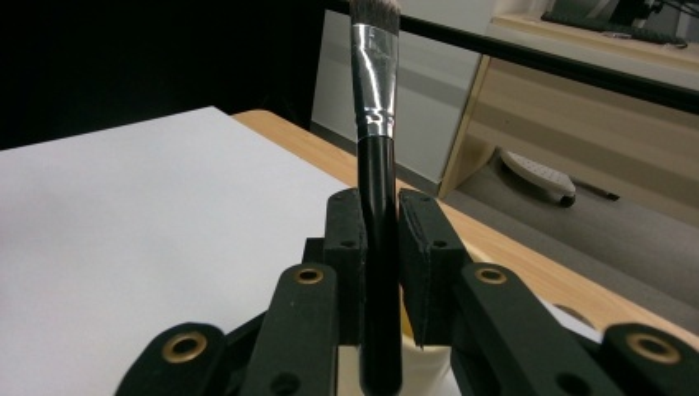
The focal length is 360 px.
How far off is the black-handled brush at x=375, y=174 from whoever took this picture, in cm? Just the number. 9.1
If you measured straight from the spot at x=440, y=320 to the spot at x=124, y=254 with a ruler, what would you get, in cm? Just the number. 30.5
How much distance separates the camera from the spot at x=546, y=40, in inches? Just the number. 42.7
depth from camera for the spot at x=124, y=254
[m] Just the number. 0.297
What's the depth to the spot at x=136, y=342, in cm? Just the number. 23.8
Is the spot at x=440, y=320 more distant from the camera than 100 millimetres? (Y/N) N
